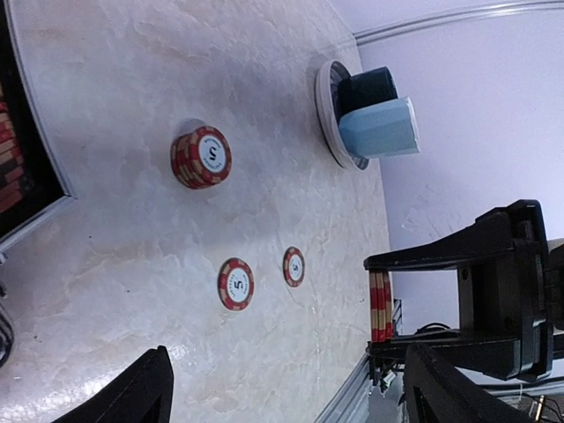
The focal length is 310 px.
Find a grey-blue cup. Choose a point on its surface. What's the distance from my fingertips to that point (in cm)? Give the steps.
Where the fingertips would meet: at (286, 366), depth ≈ 9.4 cm
Grey-blue cup: at (381, 129), depth ≈ 39.9 cm
Forward = object depth − fingertip depth = 39.9 − 9.4 = 30.5 cm
Right of the fingertips ≈ 13.2 cm
Down from the fingertips ≈ -16.2 cm
Straight-line distance = √(forward² + right² + down²) = √(30.5² + 13.2² + (-16.2)²) = 37.0 cm
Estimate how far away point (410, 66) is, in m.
0.738
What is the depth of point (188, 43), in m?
0.213
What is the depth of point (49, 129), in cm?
12.2
